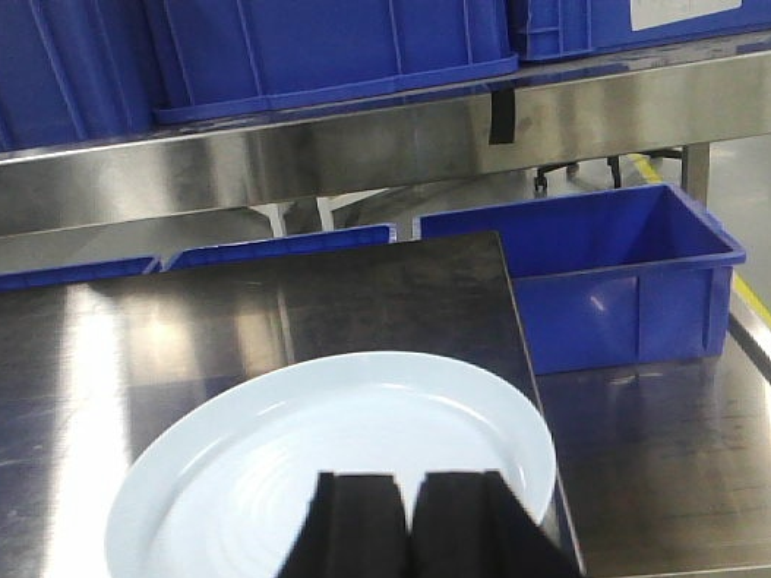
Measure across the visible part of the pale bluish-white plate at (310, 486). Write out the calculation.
Physical size ≈ 18.5 cm
Endpoints: (112, 573), (522, 395)
Apparent size = √((522 - 112)² + (573 - 395)²) = 447 px
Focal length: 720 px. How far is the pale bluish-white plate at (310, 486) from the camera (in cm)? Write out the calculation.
Distance = focal length × physical size / apparent size = 720 × 18.5 / 447 = 29.8 cm
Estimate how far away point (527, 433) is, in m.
0.318
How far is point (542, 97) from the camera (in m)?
0.532
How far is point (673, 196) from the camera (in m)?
1.276
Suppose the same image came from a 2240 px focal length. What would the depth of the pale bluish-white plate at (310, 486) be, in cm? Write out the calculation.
Distance = focal length × physical size / apparent size = 2240 × 18.5 / 447 = 92.7 cm
